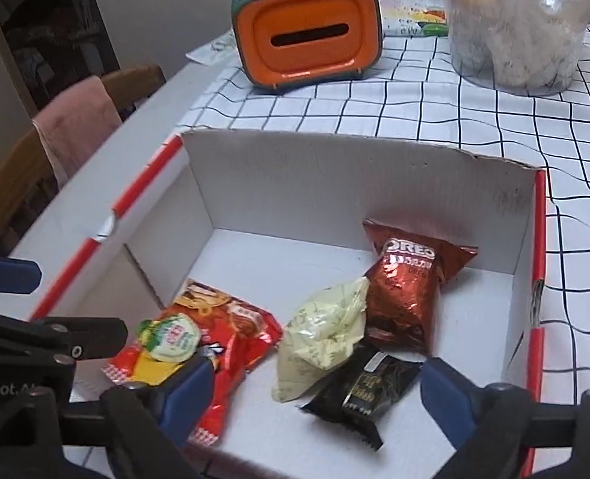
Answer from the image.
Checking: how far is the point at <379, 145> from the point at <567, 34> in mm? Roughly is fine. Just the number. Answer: 373
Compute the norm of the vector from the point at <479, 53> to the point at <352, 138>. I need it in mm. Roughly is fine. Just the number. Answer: 345
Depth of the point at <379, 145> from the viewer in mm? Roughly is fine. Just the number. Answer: 296
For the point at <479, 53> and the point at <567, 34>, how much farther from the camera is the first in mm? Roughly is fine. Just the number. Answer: 76
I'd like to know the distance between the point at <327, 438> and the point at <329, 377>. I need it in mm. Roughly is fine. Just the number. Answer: 42
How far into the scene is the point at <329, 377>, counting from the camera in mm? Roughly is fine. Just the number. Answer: 288
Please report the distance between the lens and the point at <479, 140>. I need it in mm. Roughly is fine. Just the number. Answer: 449
